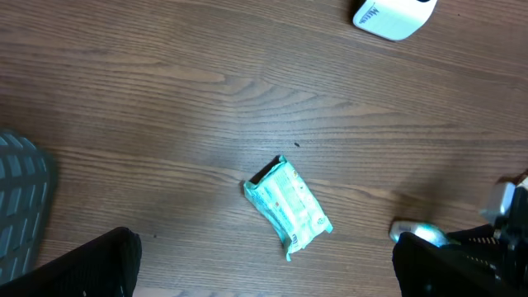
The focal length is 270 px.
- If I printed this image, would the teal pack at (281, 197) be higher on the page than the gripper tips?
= yes
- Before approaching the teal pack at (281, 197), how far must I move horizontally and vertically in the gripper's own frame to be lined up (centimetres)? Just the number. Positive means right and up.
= 2.0, -13.1
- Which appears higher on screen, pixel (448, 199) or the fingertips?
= pixel (448, 199)
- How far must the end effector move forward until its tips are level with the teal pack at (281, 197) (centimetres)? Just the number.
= 20.6
